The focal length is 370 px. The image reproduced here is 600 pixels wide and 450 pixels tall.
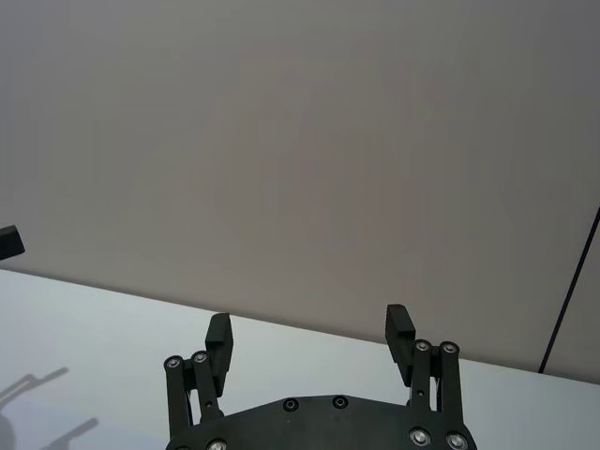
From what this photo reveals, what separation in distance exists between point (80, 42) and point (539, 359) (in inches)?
25.83

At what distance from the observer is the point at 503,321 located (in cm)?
43.2

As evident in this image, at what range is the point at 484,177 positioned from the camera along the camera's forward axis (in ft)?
1.243

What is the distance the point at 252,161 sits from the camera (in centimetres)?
42.3

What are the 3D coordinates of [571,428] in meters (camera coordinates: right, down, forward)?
(0.264, 0.200, 0.359)

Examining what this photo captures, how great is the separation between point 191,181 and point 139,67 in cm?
13.9

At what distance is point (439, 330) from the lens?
1.481 feet

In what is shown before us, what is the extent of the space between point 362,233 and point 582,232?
227 mm

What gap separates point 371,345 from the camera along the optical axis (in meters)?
0.448

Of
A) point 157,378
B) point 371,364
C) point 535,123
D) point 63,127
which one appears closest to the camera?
point 535,123

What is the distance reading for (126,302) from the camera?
0.502 m

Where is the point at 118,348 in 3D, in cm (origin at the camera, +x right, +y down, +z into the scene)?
(-21.1, 14.2, 42.1)

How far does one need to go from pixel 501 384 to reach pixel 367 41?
1.279 feet

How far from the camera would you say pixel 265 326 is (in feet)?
1.545

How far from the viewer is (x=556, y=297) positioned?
1.345 ft

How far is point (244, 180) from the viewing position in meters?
0.434

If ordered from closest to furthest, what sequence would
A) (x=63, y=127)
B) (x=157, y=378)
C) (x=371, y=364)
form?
(x=157, y=378)
(x=371, y=364)
(x=63, y=127)

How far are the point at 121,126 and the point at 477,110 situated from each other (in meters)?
0.399

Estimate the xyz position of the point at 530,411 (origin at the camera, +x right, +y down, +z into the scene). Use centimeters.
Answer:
(23.4, 19.1, 37.4)

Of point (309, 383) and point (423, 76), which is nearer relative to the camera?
point (423, 76)

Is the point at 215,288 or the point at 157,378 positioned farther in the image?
the point at 215,288

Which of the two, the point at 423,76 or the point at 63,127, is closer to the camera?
the point at 423,76

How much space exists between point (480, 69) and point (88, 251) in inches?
21.19
